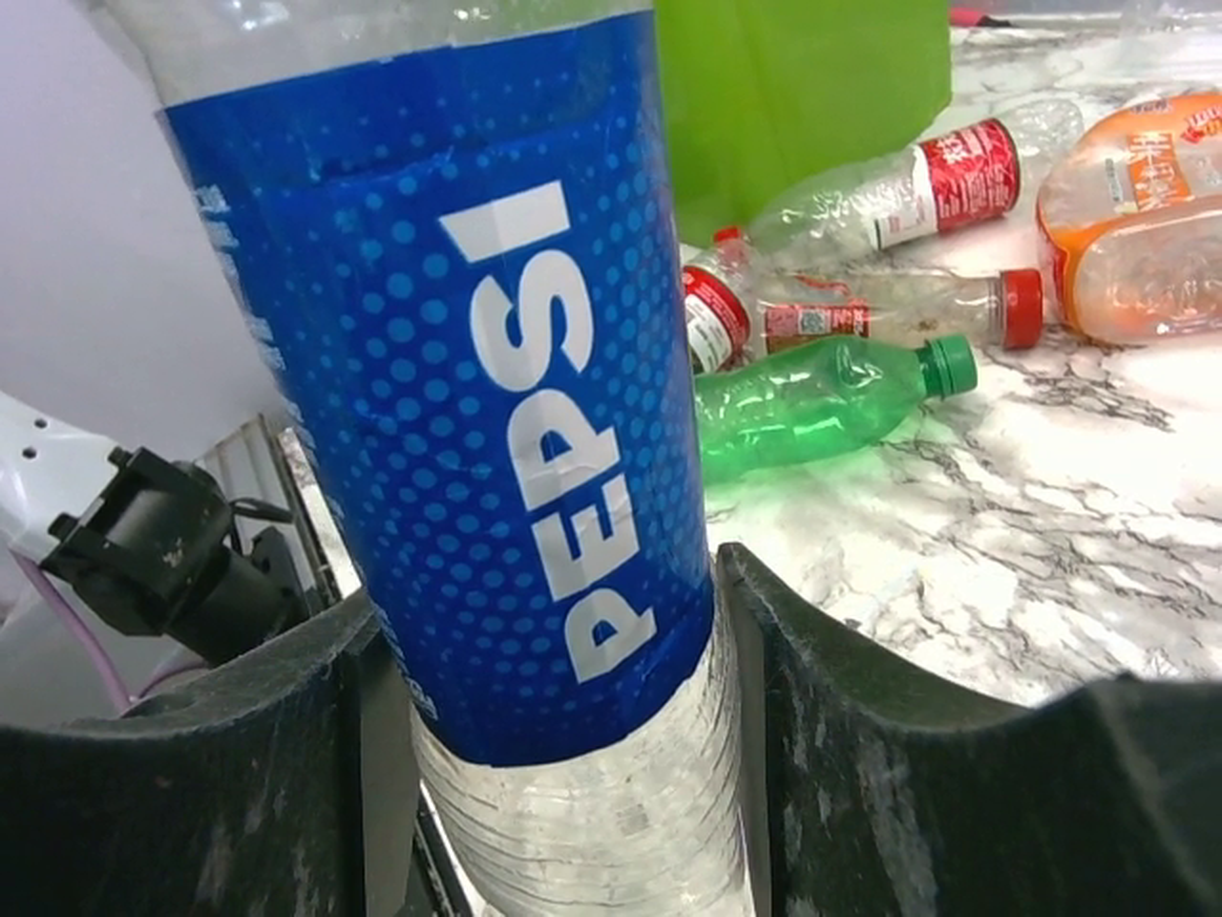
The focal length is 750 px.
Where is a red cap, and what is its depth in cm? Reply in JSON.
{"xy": [1020, 285], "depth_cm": 37.8}
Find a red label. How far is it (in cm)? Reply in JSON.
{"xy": [974, 161], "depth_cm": 44.5}
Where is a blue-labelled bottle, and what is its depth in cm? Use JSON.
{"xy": [430, 182], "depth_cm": 6.4}
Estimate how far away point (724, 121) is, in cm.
47.1
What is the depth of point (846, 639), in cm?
9.4
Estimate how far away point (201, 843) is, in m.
0.060
